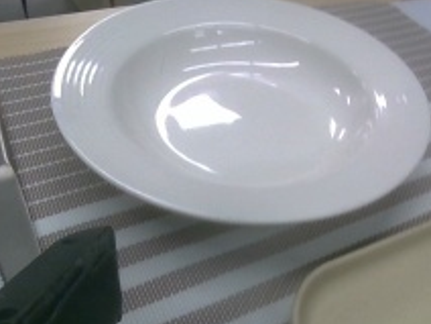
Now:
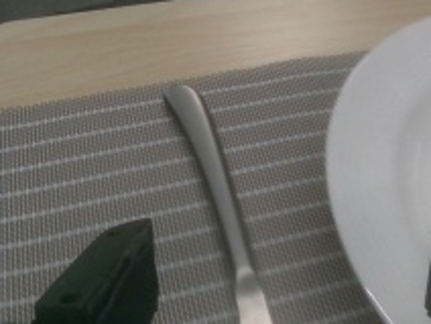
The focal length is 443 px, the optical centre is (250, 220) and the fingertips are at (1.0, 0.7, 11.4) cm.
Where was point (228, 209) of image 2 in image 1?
out of view
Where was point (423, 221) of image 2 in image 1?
[143, 132]
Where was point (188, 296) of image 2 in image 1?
out of view
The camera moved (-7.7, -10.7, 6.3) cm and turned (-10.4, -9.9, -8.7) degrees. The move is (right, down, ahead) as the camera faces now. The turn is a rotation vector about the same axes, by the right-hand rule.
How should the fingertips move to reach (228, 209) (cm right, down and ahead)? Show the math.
In image 1: out of view, so can't triangulate
Estimated depth ≈ 19.0 cm
Right of the camera = (x - centre x) × depth / focal length = (228 - 250) × 19.0 / 443 = -0.9 cm
Down from the camera = (y - centre y) × depth / focal length = (209 - 220) × 19.0 / 443 = -0.5 cm
From the fingertips = (right, down, depth) - fingertips = (-0.9, -0.5, 19.0) - (1.0, 0.7, 11.4) = (-1.9, -1.2, 7.6) cm
Between the fingers? no
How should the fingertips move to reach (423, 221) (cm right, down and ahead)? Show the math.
In image 1: (143, 132)
Lens distortion: small
With the camera's turn undone = (143, 132) rotated by (10.4, 9.9, 8.7) degrees = (239, 38)
Parallax in x = 239 - 423 = -184 px
Pixels from centre = 239 - 250 = -11 px
Depth = (focal length × move right - pixels from centre × move ahead) / parallax = (443 × (-7.7) - (-11) × 6.3) / (-184) = (-3411.1 - (-69.3)) / (-184) = -3341.8 / (-184) = 18.2 cm
Right of the camera = (x - centre x) × depth / focal length = (423 - 250) × 18.2 / 443 = 7.1 cm
Down from the camera = (y - centre y) × depth / focal length = (221 - 220) × 18.2 / 443 = 0.0 cm
From the fingertips = (right, down, depth) - fingertips = (7.1, 0.0, 18.2) - (1.0, 0.7, 11.4) = (6.1, -0.7, 6.8) cm
Between the fingers? no
